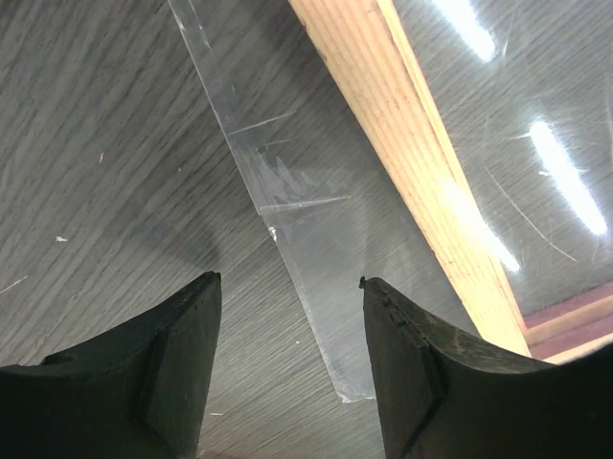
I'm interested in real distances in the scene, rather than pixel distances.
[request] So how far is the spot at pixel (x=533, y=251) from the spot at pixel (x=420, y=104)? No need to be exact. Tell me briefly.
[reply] Close to 0.10 m.
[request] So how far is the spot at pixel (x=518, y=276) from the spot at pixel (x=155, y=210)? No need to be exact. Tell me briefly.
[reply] Close to 0.15 m.
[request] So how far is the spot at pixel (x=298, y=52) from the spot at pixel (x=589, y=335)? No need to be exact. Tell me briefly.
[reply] Close to 0.19 m.
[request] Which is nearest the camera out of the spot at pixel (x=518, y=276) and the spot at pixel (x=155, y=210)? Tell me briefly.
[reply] The spot at pixel (x=155, y=210).
